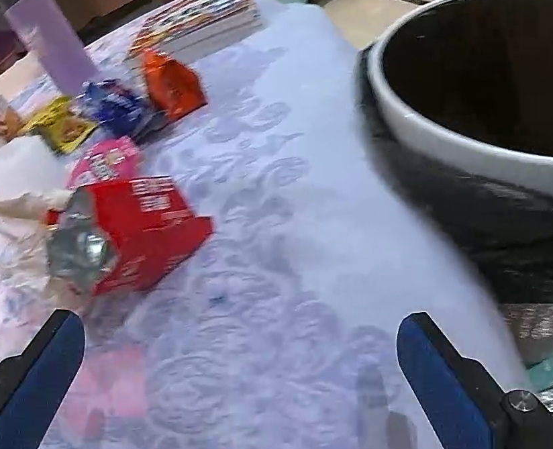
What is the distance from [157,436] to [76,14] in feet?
13.161

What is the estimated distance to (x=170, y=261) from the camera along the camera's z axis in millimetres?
208

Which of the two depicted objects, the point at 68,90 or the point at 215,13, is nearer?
the point at 215,13

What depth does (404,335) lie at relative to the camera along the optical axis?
111mm

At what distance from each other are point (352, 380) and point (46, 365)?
102 millimetres

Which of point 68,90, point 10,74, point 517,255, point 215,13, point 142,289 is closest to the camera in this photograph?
point 517,255

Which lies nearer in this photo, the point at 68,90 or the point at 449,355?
the point at 449,355

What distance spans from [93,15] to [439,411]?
4.046 m

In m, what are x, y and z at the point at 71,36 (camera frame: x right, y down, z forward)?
(-0.261, -0.242, 0.446)

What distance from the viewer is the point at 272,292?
181 millimetres

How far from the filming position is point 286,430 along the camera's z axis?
5.40 inches

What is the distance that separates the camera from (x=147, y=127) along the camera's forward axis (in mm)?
304

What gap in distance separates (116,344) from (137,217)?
0.069 metres

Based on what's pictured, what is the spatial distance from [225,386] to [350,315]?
0.189 ft

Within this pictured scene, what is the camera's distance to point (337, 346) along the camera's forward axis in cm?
15.1

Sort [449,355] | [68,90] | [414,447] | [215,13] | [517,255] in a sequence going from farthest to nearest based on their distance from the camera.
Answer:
1. [68,90]
2. [215,13]
3. [517,255]
4. [414,447]
5. [449,355]

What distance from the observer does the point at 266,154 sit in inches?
9.44

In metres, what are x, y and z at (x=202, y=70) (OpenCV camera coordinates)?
(-0.072, -0.153, 0.386)

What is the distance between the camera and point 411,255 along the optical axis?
16.6 centimetres

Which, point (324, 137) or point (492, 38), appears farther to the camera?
point (492, 38)

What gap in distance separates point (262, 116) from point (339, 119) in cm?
6.1

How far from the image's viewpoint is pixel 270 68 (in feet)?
1.072

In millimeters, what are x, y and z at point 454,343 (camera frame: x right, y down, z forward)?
(66, 44, 139)
